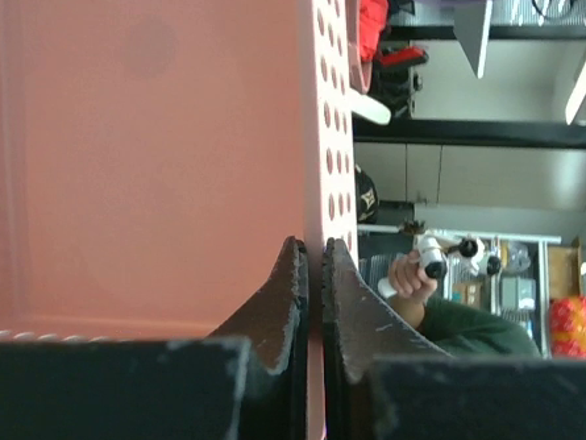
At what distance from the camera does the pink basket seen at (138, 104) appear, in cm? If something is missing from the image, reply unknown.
25

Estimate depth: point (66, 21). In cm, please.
25

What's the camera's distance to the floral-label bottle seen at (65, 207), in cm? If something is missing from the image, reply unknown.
unknown

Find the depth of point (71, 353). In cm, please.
4

